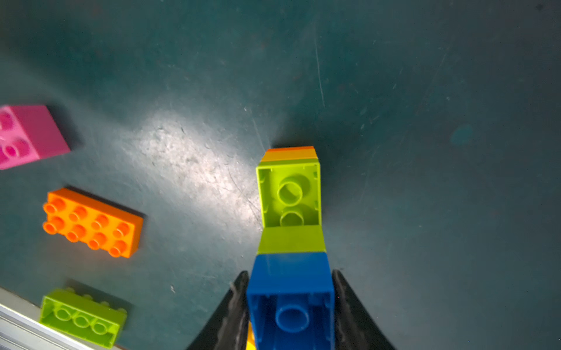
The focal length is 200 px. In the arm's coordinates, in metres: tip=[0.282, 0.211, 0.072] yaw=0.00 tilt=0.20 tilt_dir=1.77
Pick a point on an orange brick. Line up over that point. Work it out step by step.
Orange brick: at (289, 153)
Where the gripper would land: (287, 282)
Error right in the image ≈ -0.001 m
Error up in the image ≈ 0.052 m
Image right, in the arm's axes = (cos(yaw), sin(yaw)) = (cos(0.00), sin(0.00)) = (1.000, 0.000)
Image up, in the arm's axes = (-sin(yaw), cos(yaw)) = (0.000, 1.000)
Move = error right * image right + error up * image up = -0.001 * (1.000, 0.000) + 0.052 * (0.000, 1.000) = (-0.001, 0.052) m
Goal = tip + move = (0.282, 0.211) + (-0.001, 0.052) = (0.281, 0.263) m
Distance to move = sqrt((-0.001)^2 + 0.052^2) = 0.052 m
Lined up to begin with (within 0.02 m)? 0.052 >= 0.02, so no
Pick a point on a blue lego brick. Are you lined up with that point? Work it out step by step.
Blue lego brick: at (291, 292)
Where the gripper would land: (287, 282)
Error right in the image ≈ 0.002 m
Error up in the image ≈ 0.018 m (measured parallel to the ground, though from here the point appears below the landing spot)
Image right, in the arm's axes = (cos(yaw), sin(yaw)) = (cos(0.00), sin(0.00)) = (1.000, 0.000)
Image up, in the arm's axes = (-sin(yaw), cos(yaw)) = (0.000, 1.000)
Move = error right * image right + error up * image up = 0.002 * (1.000, 0.000) + 0.018 * (0.000, 1.000) = (0.002, 0.018) m
Goal = tip + move = (0.282, 0.211) + (0.002, 0.018) = (0.284, 0.229) m
Distance to move = sqrt(0.002^2 + 0.018^2) = 0.018 m
Lined up (within 0.02 m)? 0.018 < 0.02, so yes
